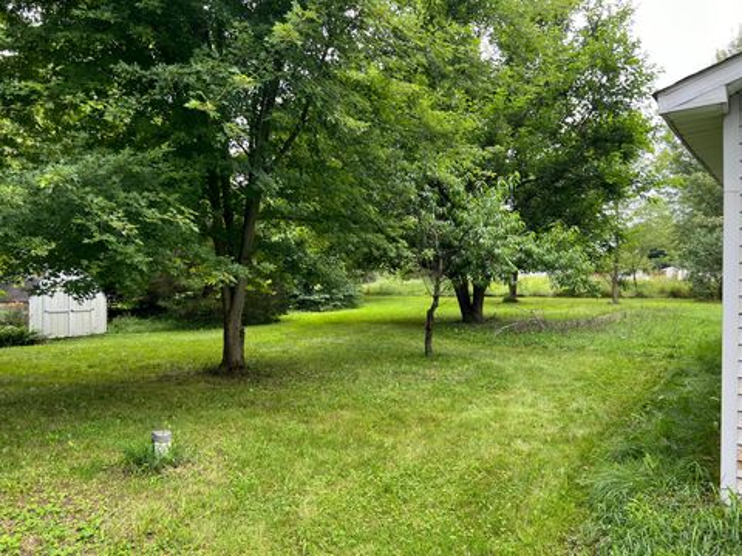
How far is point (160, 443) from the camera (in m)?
4.37
